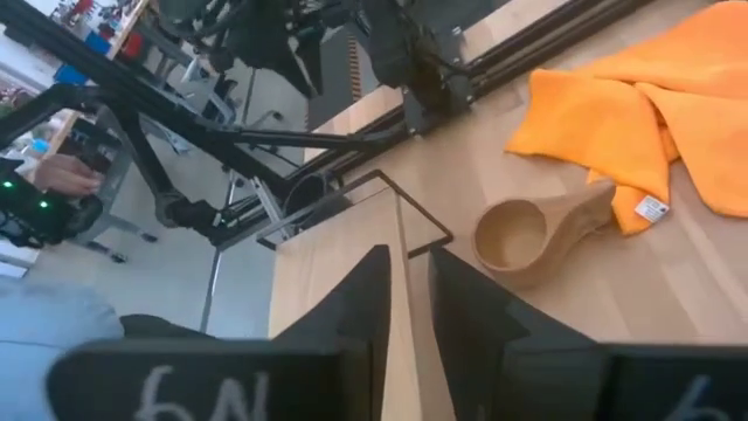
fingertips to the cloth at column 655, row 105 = 298mm right, 17mm up, 331mm forward
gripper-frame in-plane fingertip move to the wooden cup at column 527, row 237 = 167mm right, 129mm down
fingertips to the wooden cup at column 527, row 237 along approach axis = 304mm
